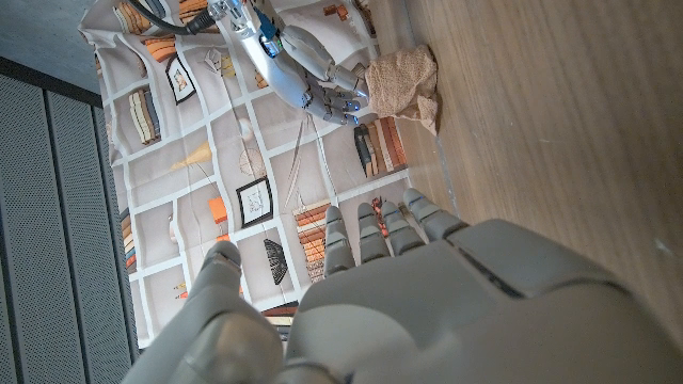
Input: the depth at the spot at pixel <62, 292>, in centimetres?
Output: Depth: 106.2cm.
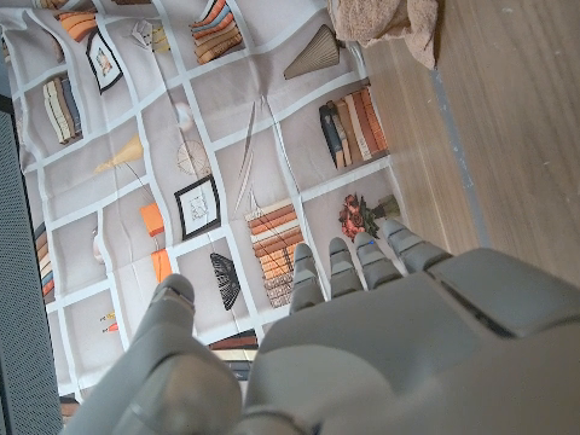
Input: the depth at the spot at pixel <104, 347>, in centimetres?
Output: Depth: 61.8cm.
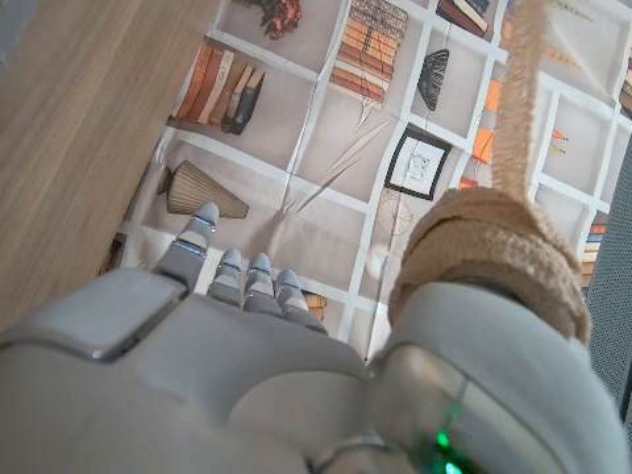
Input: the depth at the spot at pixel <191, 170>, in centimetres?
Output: Depth: 44.3cm.
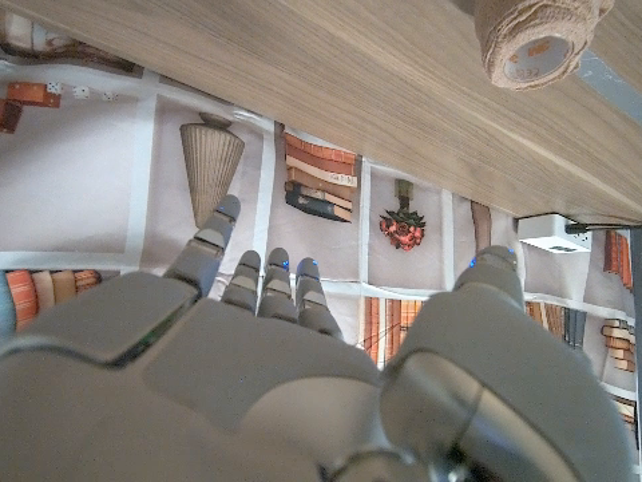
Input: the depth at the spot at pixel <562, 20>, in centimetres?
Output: Depth: 16.3cm.
